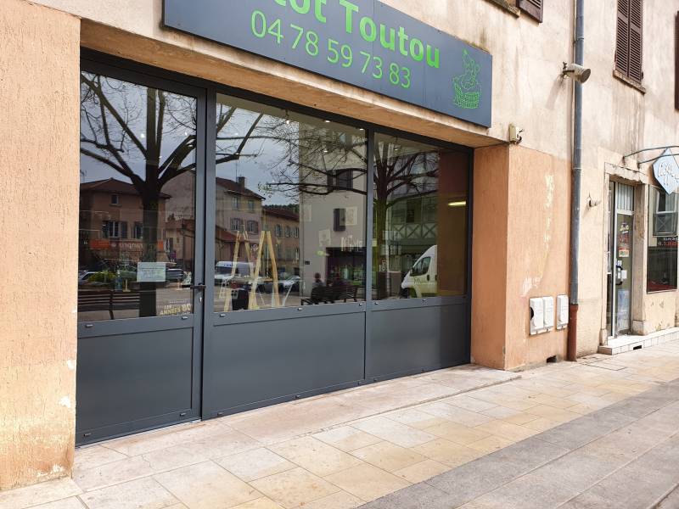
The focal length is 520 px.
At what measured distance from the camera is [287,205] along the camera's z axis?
4.87 m

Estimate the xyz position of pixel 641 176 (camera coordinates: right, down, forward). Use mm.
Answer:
(5129, -1334, 8828)

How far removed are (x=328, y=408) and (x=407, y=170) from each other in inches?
111

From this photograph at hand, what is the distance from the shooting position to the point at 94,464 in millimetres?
3334

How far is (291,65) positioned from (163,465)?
3.03 meters

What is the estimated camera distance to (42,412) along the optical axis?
2975mm

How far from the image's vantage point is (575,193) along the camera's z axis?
7.16 meters

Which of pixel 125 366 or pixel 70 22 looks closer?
pixel 70 22

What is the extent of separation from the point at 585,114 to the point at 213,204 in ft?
19.0

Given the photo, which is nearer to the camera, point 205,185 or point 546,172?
point 205,185

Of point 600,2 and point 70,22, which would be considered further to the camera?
point 600,2

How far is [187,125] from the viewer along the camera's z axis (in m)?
4.12

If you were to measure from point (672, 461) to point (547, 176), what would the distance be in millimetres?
3996

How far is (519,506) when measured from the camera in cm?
298

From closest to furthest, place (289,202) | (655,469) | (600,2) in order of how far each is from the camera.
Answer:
(655,469), (289,202), (600,2)

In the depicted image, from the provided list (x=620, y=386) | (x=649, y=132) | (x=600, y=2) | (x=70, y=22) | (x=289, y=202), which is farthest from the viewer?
(x=649, y=132)

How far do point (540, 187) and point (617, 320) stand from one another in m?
3.56

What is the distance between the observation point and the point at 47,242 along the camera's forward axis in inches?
118

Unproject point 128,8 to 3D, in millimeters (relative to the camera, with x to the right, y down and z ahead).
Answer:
(-1311, -1527, 3229)

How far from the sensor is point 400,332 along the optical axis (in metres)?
5.77

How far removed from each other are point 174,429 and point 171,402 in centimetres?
20

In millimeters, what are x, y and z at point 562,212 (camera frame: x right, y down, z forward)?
(3040, -573, 7086)

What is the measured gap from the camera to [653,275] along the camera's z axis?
9.49 meters
